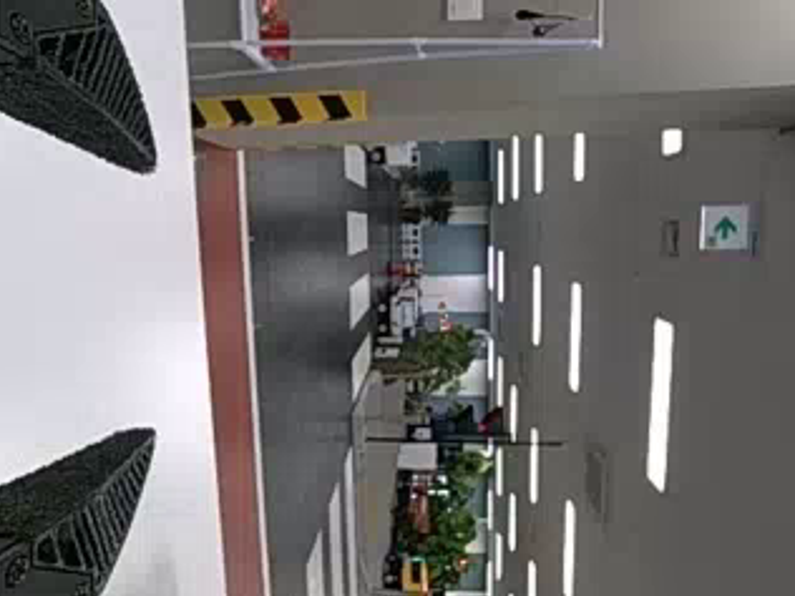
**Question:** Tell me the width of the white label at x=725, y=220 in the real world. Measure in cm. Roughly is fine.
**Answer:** 23

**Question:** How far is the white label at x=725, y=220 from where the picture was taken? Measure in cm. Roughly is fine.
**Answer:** 274

